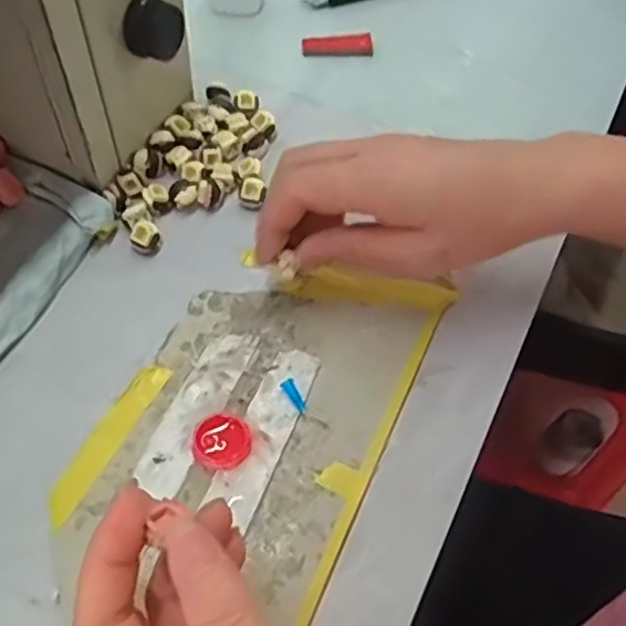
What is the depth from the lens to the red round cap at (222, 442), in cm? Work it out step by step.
Edge pixels: (192, 443), (253, 443)
Physical span across the line of sight ≈ 2.9 cm
Span in the image = 253 − 192 = 61 px
Focal length ≈ 660 px
Depth = focal length × physical span ÷ span in the image = 660 × 2.9 ÷ 61 = 31.4 cm
